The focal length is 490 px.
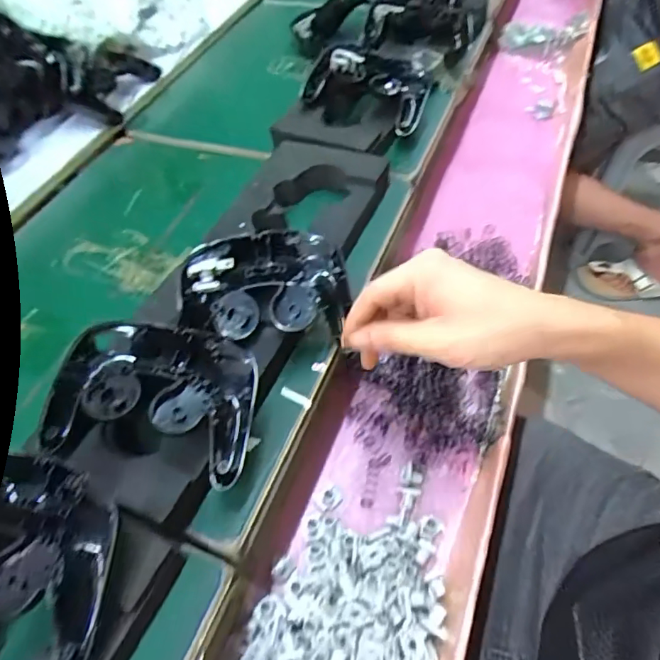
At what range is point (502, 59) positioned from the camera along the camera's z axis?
85.3cm

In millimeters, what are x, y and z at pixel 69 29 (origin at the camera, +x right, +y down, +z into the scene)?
(-359, -415, 682)

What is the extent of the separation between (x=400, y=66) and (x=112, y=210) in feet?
1.249

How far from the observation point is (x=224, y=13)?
0.979 m

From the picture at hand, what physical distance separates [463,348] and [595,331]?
0.081 meters

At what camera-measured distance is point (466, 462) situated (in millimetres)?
440

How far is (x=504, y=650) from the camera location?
1.347 feet

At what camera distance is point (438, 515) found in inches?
16.40

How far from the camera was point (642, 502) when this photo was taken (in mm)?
454

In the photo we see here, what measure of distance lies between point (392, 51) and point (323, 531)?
0.568 metres

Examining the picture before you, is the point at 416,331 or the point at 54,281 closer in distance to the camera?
the point at 416,331

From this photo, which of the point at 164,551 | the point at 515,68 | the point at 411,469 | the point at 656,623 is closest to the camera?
the point at 164,551

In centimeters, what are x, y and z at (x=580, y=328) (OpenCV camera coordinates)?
(15.5, -0.1, 30.4)

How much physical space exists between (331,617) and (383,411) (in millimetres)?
185

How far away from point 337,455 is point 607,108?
36.75 inches

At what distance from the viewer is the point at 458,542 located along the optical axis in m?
0.399

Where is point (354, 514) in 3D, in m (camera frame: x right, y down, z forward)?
(0.021, 0.159, 0.426)

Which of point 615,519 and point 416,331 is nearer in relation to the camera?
point 416,331

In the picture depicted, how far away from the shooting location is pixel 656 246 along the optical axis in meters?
1.222

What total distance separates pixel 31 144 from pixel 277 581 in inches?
24.04

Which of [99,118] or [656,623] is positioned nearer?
[656,623]

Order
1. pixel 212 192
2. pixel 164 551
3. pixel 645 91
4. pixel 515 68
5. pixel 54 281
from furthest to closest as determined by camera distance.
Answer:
pixel 645 91 → pixel 515 68 → pixel 212 192 → pixel 54 281 → pixel 164 551

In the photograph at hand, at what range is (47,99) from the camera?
2.048 feet
